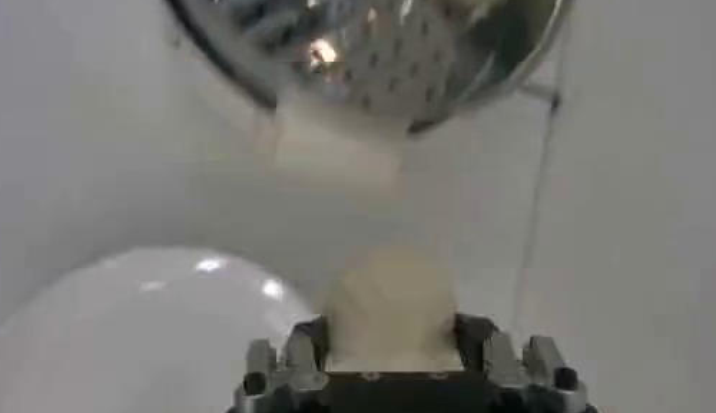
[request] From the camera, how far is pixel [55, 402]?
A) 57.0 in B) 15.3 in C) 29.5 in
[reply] B
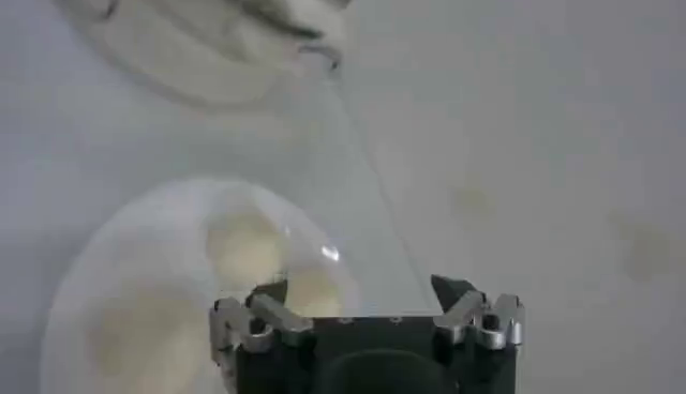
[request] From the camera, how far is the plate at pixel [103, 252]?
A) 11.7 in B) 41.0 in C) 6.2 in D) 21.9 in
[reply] A
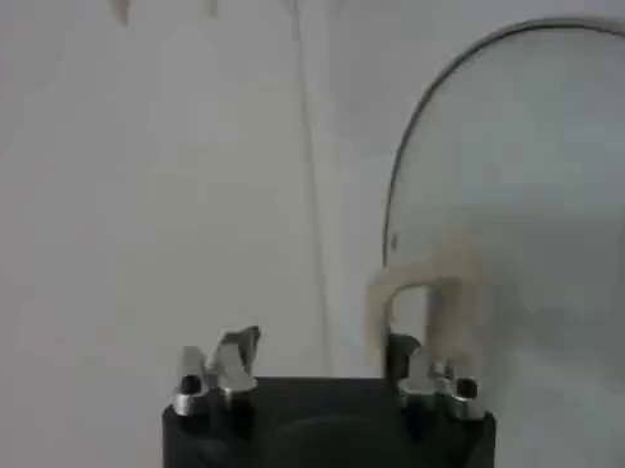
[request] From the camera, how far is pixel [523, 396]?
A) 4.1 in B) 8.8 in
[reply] B
